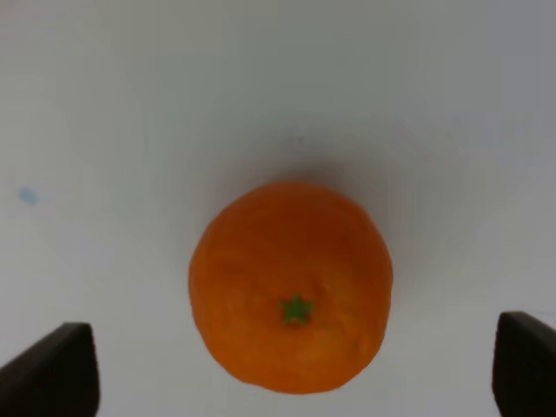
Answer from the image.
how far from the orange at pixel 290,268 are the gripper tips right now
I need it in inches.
~1.8 inches
